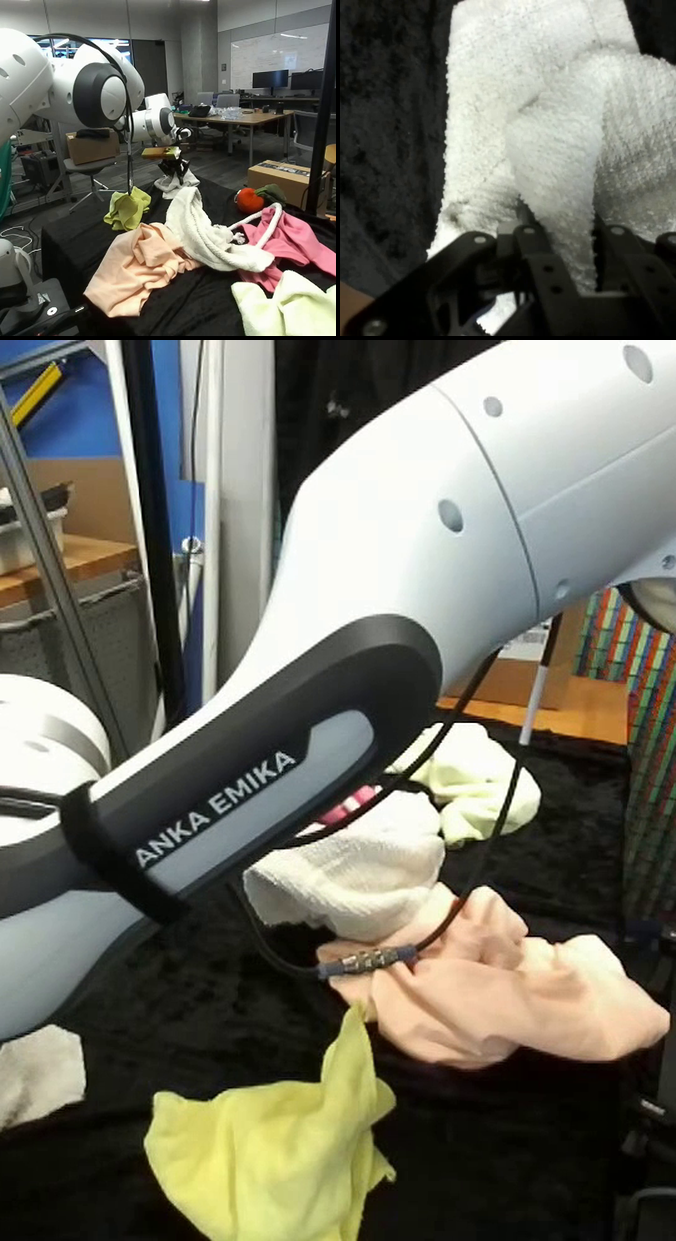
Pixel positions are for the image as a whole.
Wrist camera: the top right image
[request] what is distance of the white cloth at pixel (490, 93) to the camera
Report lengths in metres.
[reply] Approx. 0.148 metres
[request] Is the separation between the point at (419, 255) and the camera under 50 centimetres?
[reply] Yes
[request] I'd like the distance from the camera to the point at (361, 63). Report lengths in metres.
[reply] Approx. 0.163 metres
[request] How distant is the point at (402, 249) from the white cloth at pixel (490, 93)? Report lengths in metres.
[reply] Approx. 0.129 metres
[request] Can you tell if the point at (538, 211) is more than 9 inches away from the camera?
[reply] No
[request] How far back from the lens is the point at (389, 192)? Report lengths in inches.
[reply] Approx. 7.9 inches
